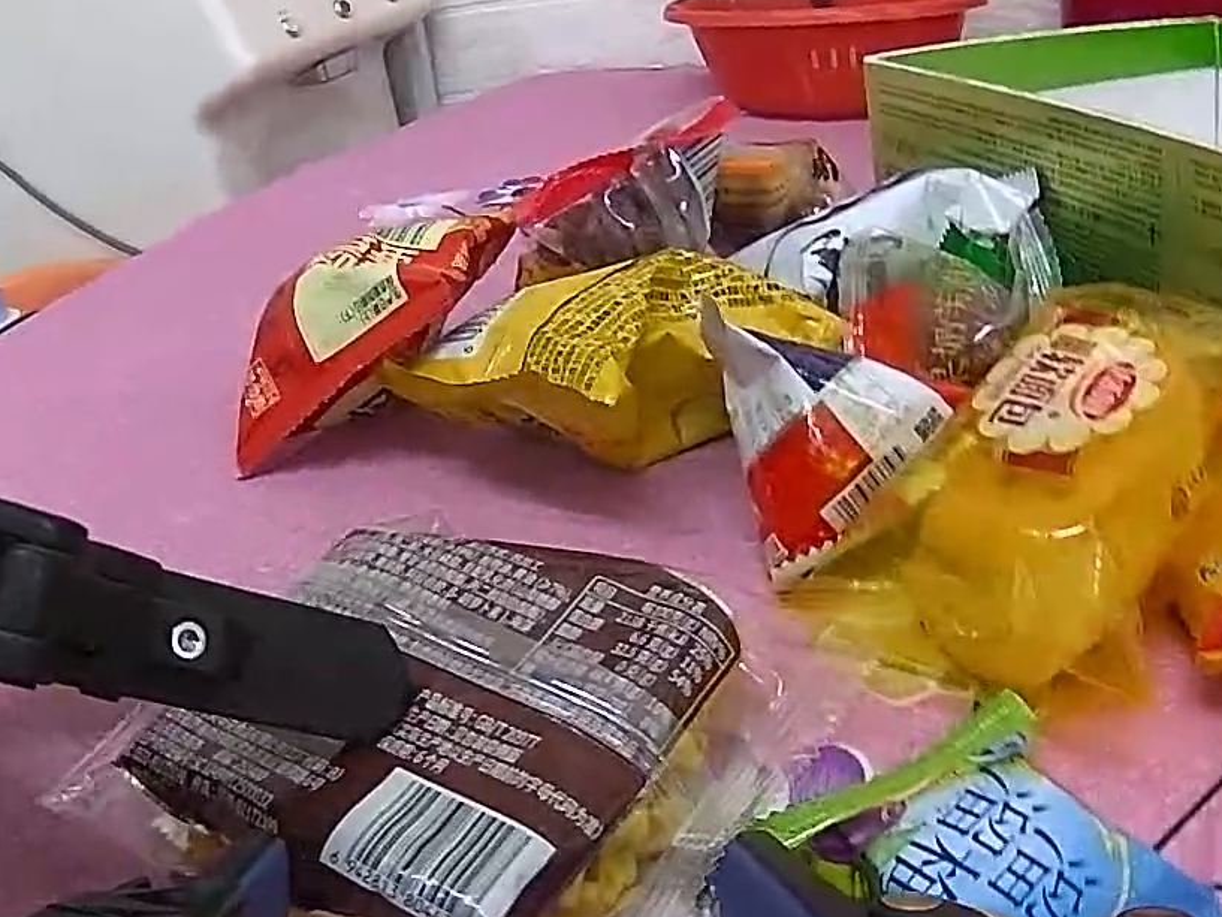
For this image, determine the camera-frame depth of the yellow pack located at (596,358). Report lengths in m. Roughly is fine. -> 0.23 meters
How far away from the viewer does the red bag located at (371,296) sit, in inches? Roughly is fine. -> 11 inches
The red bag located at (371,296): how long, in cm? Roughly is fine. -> 9 centimeters
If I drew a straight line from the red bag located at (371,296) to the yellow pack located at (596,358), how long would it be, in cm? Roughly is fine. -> 8 centimeters
